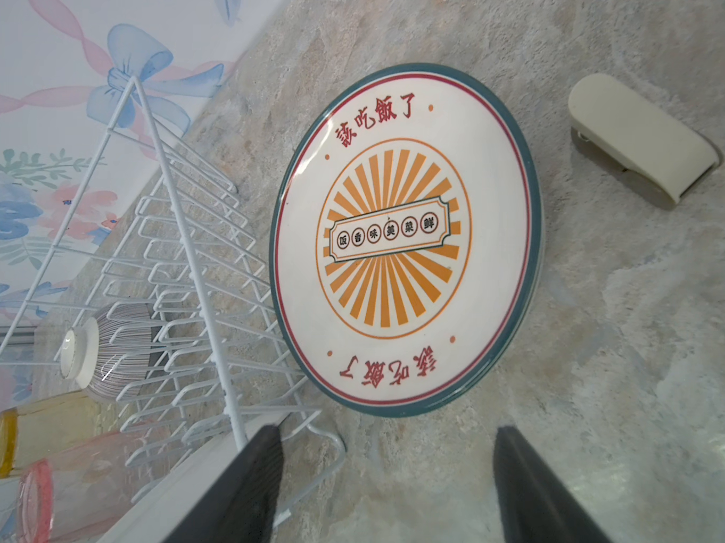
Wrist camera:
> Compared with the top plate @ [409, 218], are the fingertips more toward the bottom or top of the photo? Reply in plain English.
The fingertips are closer to the bottom edge than the top plate @ [409, 218].
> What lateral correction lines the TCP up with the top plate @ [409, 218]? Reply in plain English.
It's 1.7cm right.
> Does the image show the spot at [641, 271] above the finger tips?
Yes.
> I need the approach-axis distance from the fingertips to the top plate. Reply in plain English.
Roughly 15.2cm.
